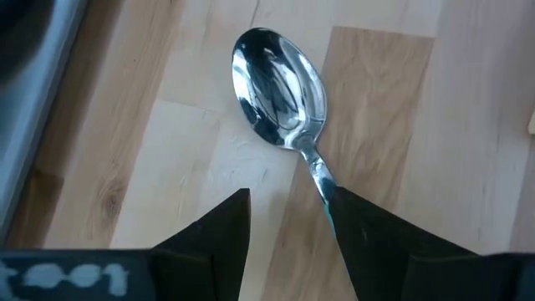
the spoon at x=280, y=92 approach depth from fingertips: 3.0 cm
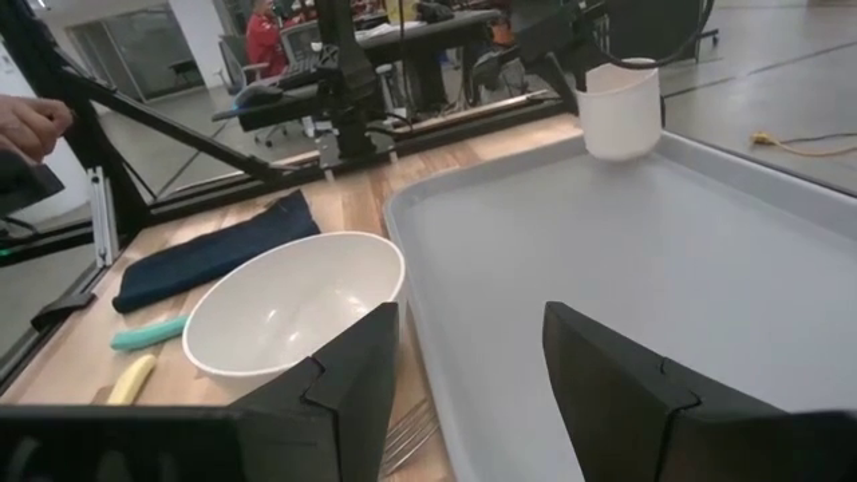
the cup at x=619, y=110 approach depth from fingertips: 39.0 cm
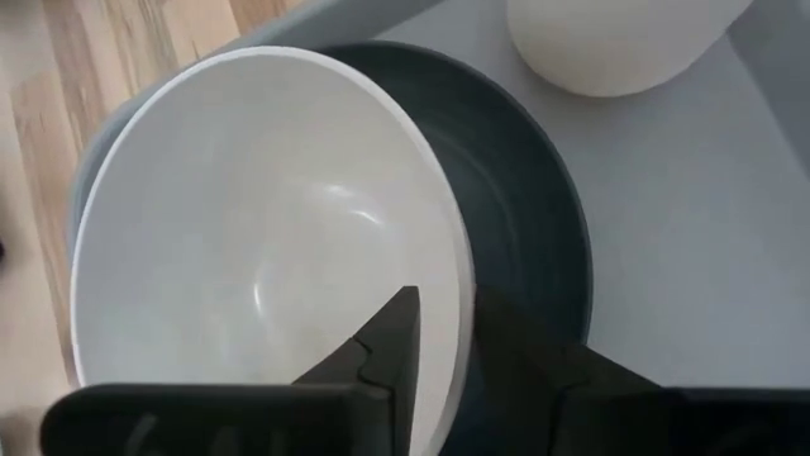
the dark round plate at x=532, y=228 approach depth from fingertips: 5.8 cm
